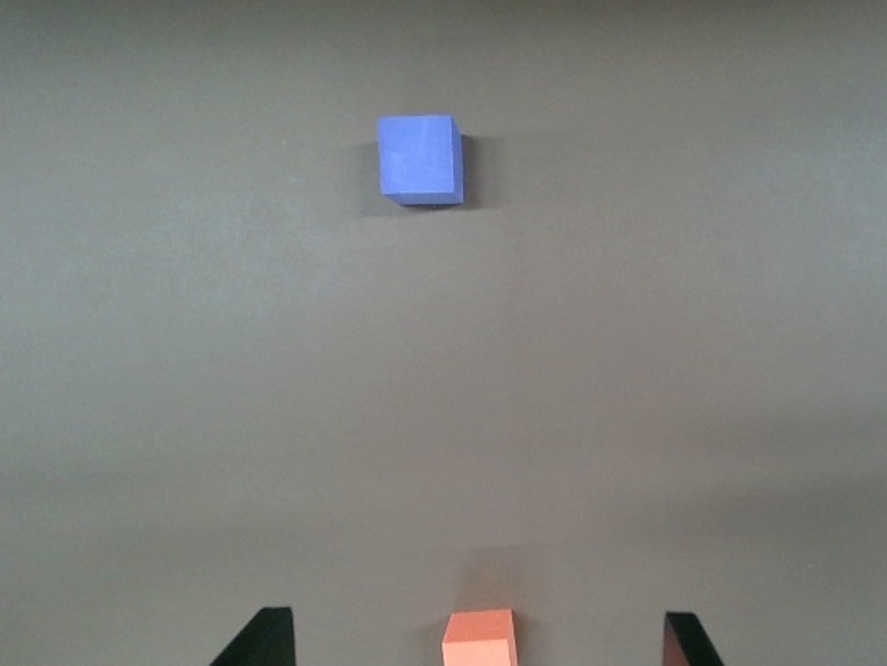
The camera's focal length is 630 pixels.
**If the gripper and the blue block at [421, 150] were listed in the camera's left-to-right order, would the blue block at [421, 150] come last?**
no

**Which side of the blue block at [421, 150] do I put my fingers on to slide it farther from the gripper, left or right, in the camera view?**
right

